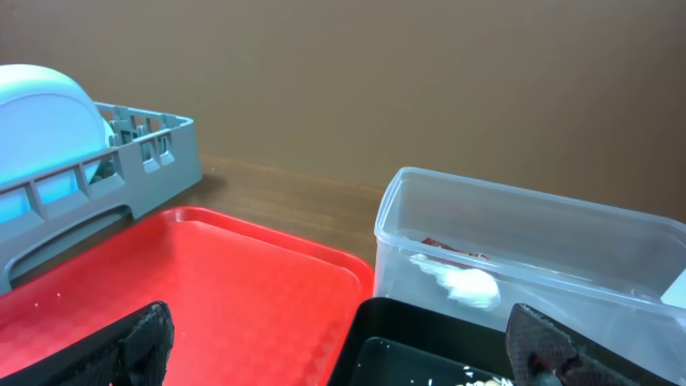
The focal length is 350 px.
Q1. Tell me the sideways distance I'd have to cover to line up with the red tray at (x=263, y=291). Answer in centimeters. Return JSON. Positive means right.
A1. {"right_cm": -8.2}

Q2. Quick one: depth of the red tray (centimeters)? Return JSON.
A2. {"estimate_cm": 36.4}

